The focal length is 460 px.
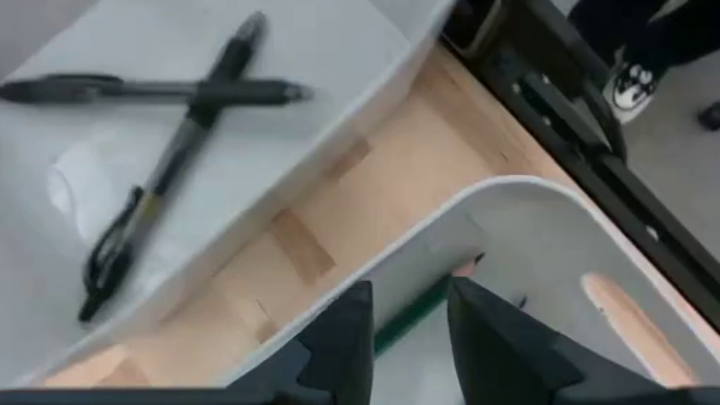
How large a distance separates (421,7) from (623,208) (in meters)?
0.117

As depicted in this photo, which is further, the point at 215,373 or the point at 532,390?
the point at 215,373

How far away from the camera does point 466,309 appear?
8.8cm

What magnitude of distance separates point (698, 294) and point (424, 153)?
0.126 m

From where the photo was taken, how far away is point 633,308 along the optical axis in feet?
0.571

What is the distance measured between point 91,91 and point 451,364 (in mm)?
183

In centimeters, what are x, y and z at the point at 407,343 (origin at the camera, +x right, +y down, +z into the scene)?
(1.9, 5.6, 17.9)

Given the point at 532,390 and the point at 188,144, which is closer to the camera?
the point at 532,390

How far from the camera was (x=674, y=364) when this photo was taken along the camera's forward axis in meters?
0.174

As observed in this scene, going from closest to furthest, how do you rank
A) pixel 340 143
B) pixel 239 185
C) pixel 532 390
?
pixel 532 390 < pixel 340 143 < pixel 239 185

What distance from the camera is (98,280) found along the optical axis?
17.7 cm

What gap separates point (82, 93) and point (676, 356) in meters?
0.259

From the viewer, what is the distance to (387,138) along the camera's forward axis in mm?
195

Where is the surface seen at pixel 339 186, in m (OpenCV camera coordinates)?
(-0.008, -0.006, 0.192)

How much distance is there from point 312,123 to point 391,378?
0.108 meters

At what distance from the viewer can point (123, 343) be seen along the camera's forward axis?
18.0cm

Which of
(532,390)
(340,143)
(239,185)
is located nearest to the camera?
(532,390)

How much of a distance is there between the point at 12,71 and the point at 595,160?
0.248m

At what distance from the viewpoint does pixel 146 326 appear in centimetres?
17.2

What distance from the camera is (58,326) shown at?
178 mm

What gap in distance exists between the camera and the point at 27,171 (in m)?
0.189

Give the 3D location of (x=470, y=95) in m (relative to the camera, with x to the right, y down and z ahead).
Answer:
(0.048, -0.046, 0.199)

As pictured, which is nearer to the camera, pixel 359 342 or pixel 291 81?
pixel 359 342
